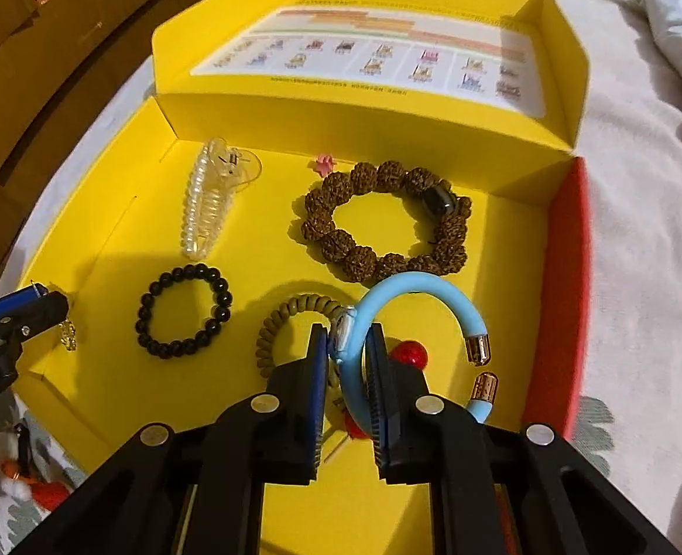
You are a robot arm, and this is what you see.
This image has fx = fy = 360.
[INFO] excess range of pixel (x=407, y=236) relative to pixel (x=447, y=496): 0.164 meters
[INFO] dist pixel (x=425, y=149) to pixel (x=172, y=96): 0.205 meters
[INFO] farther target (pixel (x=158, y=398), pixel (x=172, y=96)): pixel (x=172, y=96)
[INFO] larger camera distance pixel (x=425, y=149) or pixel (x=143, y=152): pixel (x=143, y=152)
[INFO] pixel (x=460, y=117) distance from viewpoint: 0.190 meters
